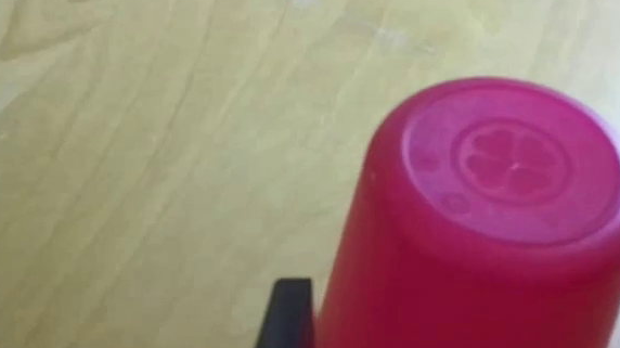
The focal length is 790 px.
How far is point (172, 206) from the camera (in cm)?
24.8
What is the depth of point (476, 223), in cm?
14.3
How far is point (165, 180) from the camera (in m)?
0.255
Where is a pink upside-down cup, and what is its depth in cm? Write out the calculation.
Pixel: (481, 316)
Edge pixels: (342, 234), (616, 321)
Span in the image = √((616 − 342)² + (321 − 234)²) = 287 px
Physical span ≈ 5.8 cm
Distance from the camera = focal length × physical span / span in the image = 790 × 5.8 / 287 = 16.0 cm
